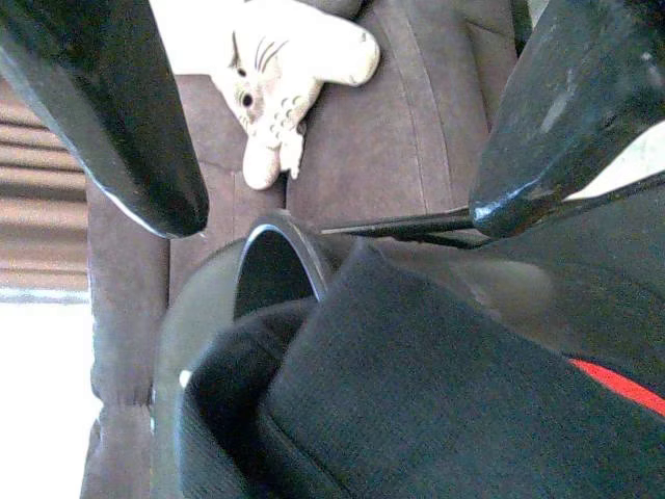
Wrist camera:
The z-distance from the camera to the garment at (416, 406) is eight centimetres.
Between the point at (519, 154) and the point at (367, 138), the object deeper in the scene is the point at (367, 138).
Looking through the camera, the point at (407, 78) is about fifty-six centimetres away.
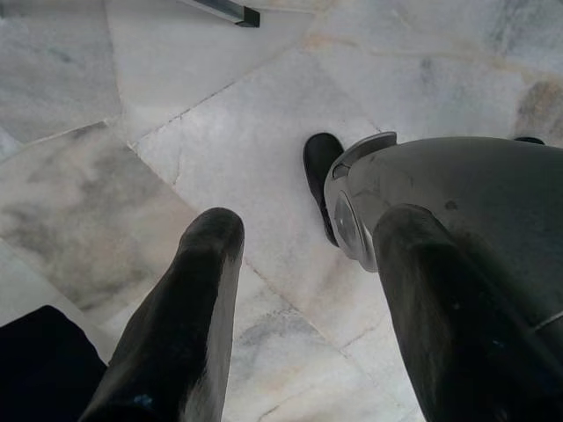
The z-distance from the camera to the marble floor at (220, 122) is fifty-nine centimetres.
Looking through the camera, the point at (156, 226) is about sixty-two centimetres away.
